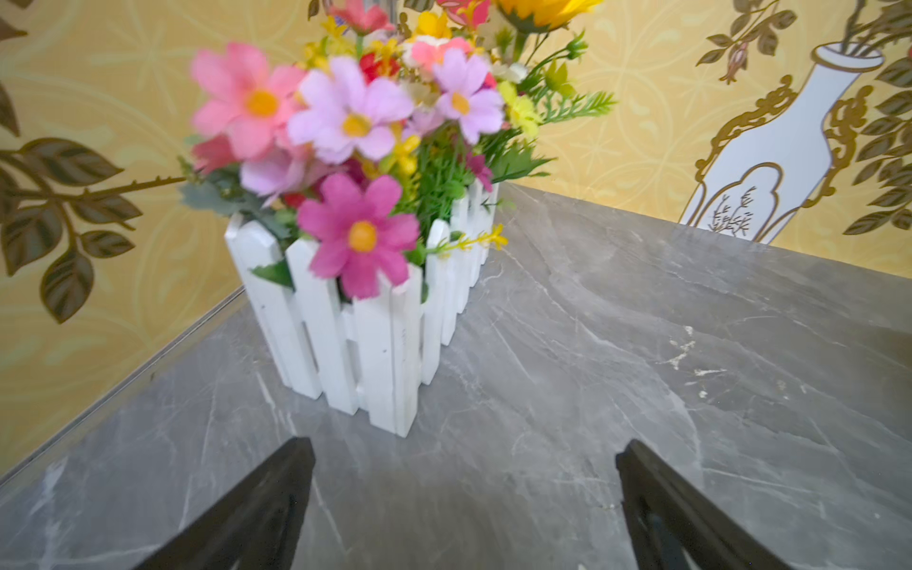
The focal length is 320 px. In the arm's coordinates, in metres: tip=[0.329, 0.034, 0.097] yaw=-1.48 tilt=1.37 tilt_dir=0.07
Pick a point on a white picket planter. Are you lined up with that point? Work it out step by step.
White picket planter: at (359, 351)
Going straight down, the gripper lands at: (439, 554)
Offset right in the picture ≈ -0.046 m
Offset up in the picture ≈ 0.060 m
Picture right, in the arm's axes = (cos(yaw), sin(yaw)) = (cos(-1.48), sin(-1.48)) = (0.091, -0.996)
Picture up, in the arm's axes = (-sin(yaw), cos(yaw)) = (0.996, 0.091)
Move = offset right × picture right + offset up × picture up = -0.046 × (0.091, -0.996) + 0.060 × (0.996, 0.091) = (0.056, 0.051) m
Goal = tip + move = (0.329, 0.034) + (0.056, 0.051) = (0.385, 0.085) m
Length of the move = √(0.056² + 0.051²) = 0.076 m
Lined up (within 0.02 m)? 0.076 ≥ 0.02, so no
